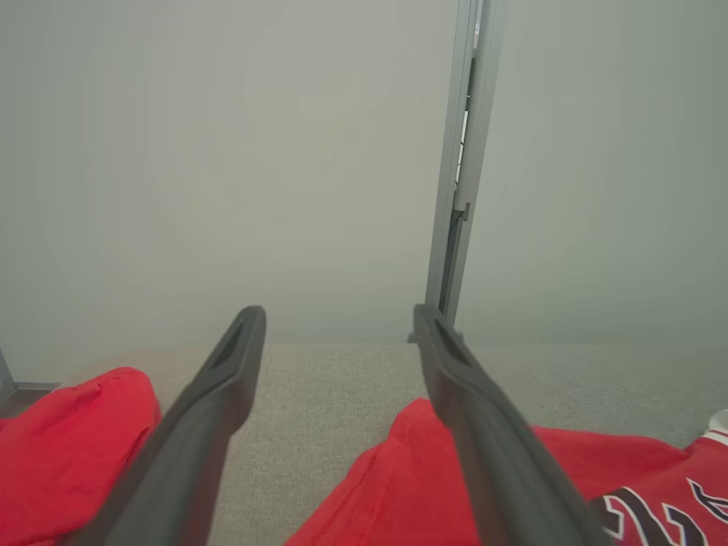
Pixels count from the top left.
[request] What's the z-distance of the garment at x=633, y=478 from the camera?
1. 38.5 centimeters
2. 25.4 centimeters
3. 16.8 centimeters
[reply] 2
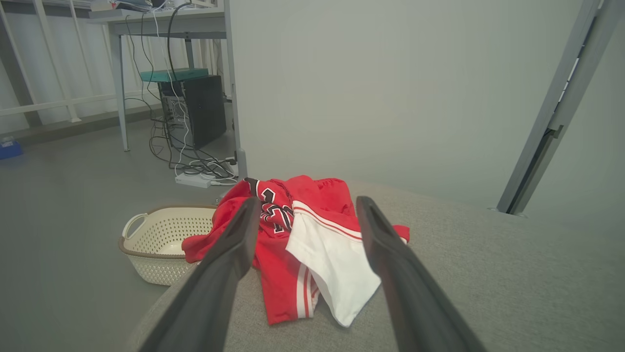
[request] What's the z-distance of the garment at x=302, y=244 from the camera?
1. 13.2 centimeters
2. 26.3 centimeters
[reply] 2
